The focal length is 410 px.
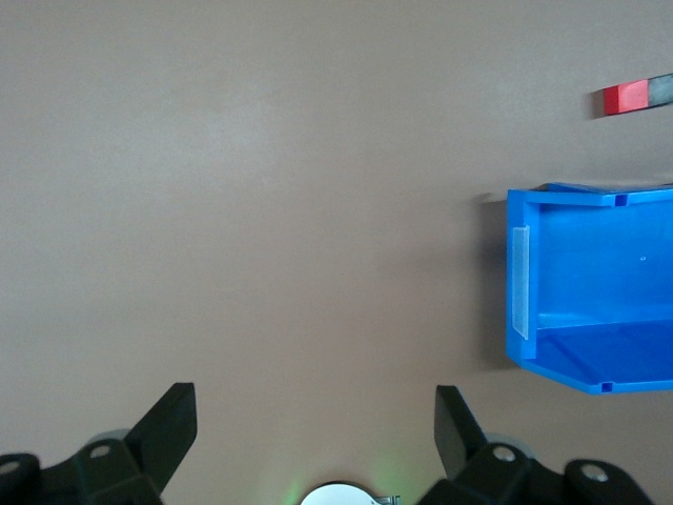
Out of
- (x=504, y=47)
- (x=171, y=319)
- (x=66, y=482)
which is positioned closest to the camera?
(x=66, y=482)

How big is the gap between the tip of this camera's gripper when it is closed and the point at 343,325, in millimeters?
474

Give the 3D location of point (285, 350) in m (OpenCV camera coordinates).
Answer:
(-0.086, 0.150, 0.649)

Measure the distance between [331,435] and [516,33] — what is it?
26.06 inches

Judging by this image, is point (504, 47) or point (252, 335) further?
point (252, 335)

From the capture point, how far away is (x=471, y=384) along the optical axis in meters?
0.646

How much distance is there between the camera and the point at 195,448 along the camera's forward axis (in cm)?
69.7

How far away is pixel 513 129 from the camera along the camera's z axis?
0.563m

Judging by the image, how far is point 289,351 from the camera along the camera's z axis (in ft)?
2.131

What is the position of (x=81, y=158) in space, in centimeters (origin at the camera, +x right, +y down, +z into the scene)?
(-37.9, -14.5, 59.3)

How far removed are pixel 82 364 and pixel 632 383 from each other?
0.796 metres

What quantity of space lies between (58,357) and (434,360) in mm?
615

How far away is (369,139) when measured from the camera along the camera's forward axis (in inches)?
22.65

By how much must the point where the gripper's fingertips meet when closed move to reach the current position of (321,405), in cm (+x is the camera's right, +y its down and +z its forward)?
(-2.0, 18.2, 50.4)

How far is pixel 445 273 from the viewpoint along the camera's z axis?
2.003 feet

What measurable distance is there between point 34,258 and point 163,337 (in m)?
0.232

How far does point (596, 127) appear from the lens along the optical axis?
1.825 feet

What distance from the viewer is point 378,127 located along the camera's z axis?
57.1 centimetres

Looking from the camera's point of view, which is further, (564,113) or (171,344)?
(171,344)

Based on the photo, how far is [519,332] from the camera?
55.1 centimetres

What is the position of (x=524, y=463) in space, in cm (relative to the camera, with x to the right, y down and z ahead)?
(4.7, 5.2, 10.2)

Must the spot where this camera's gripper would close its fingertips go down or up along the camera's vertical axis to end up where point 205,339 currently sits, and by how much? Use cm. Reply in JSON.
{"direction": "down", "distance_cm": 6.9}

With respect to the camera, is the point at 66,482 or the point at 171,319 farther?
the point at 171,319

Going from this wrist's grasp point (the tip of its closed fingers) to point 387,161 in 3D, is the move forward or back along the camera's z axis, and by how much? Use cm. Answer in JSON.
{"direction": "forward", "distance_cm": 41.6}

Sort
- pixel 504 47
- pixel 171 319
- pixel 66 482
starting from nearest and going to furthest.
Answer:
pixel 66 482 → pixel 504 47 → pixel 171 319

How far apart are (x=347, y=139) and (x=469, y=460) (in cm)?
51.7

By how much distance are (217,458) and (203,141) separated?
0.527 m
